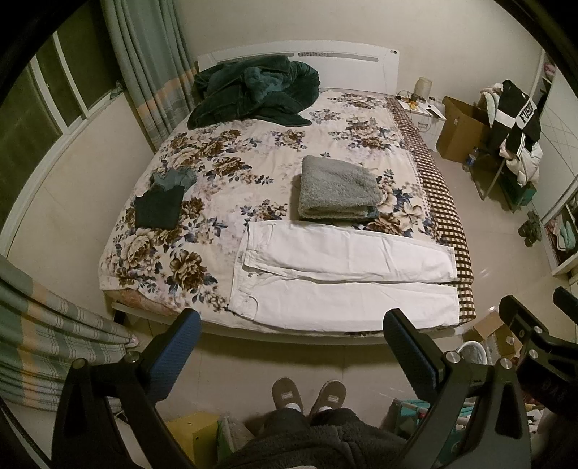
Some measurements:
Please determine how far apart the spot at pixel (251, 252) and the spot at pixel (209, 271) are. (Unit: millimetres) About 187 millimetres
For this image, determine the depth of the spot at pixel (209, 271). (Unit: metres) About 0.819 metres
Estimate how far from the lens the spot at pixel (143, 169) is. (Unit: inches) About 55.8 inches
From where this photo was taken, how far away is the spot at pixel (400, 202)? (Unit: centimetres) About 89.3 centimetres
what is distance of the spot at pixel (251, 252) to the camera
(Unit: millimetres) About 819 millimetres
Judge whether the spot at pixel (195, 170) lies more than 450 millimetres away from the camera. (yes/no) Yes
